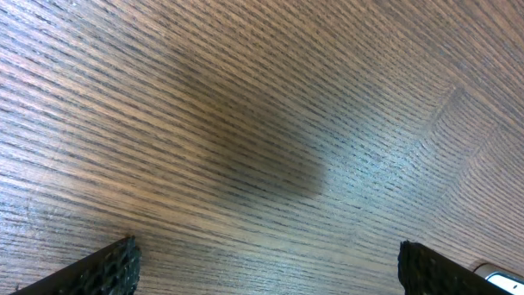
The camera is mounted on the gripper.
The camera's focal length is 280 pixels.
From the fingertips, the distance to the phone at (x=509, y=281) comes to 7.0 inches.
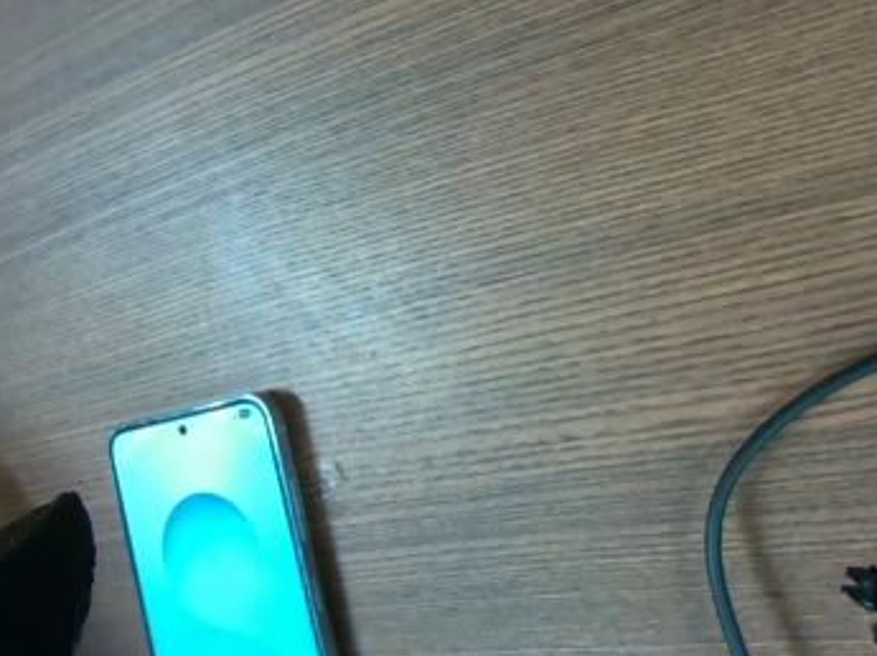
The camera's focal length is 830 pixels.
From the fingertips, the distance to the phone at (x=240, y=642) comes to 7.8 inches.
